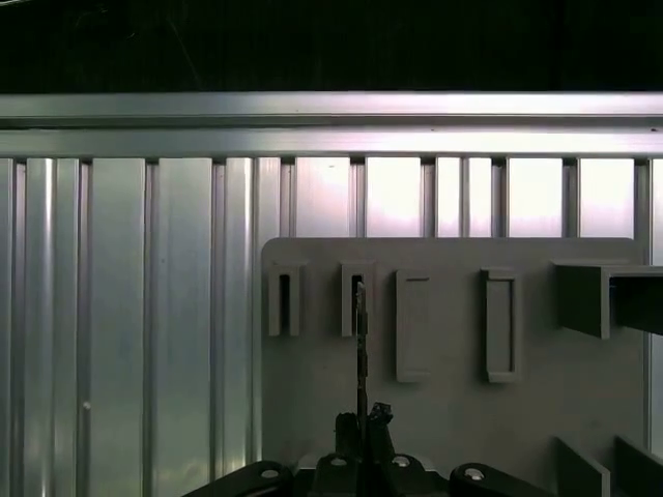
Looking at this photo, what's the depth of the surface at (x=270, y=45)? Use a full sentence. Along the camera's viewing axis, the surface at (x=270, y=45) is 98.7 cm out.
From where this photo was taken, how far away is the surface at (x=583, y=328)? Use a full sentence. The photo places the surface at (x=583, y=328) at a depth of 19.6 cm.
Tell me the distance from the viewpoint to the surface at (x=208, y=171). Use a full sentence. The range from the camera to the surface at (x=208, y=171) is 23.2 cm.
